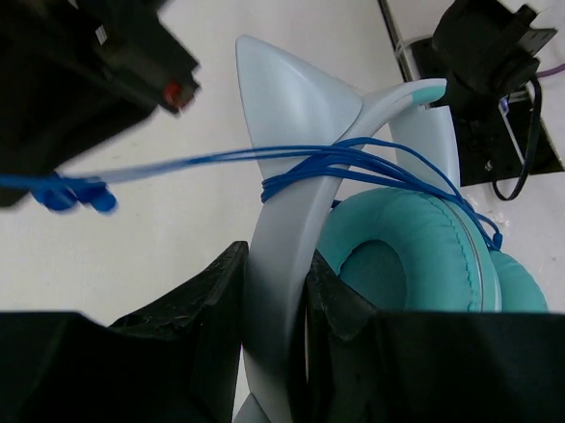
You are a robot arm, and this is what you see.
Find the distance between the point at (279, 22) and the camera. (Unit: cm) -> 51.9 cm
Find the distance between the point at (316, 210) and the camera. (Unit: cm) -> 11.6 cm
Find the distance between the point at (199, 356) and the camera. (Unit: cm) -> 7.0 cm
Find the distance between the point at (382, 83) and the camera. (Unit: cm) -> 46.6 cm
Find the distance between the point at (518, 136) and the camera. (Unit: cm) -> 40.9 cm
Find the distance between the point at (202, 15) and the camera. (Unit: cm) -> 54.1 cm
